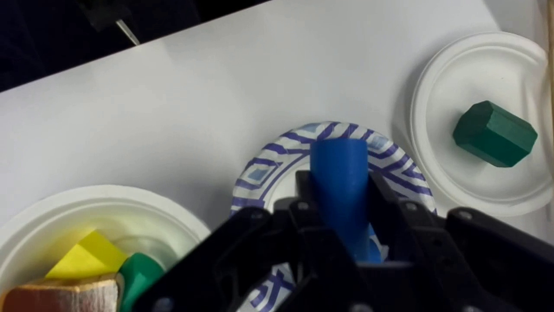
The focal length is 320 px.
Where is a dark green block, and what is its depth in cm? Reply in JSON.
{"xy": [495, 134], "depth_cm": 24.4}
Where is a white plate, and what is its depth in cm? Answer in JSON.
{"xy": [489, 67], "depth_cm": 28.2}
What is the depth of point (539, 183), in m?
0.278
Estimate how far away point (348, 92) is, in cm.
26.8
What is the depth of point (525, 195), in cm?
27.6
